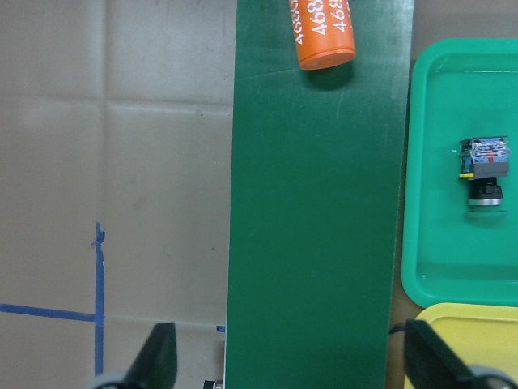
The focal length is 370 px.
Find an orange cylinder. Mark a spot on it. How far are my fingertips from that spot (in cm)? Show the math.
Where the fingertips would meet: at (289, 332), depth ≈ 16.0 cm
Orange cylinder: at (322, 27), depth ≈ 28.2 cm
Ahead = object depth − fingertip depth = 28.2 − 16.0 = 12.2 cm
Right of the fingertips ≈ 3.3 cm
Down from the fingertips ≈ -18.4 cm
Straight-line distance = √(ahead² + right² + down²) = √(12.2² + 3.3² + (-18.4)²) = 22.3 cm
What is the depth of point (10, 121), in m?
0.42
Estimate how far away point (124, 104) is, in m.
0.41
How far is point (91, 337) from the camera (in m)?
0.43
